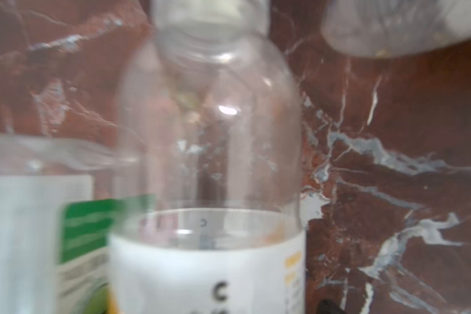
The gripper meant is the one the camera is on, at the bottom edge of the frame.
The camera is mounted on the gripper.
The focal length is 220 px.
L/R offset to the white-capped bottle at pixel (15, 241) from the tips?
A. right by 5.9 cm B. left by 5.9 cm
B
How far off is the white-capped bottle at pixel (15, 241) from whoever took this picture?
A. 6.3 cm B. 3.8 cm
A
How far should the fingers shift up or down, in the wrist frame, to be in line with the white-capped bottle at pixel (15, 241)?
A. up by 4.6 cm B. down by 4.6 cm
A
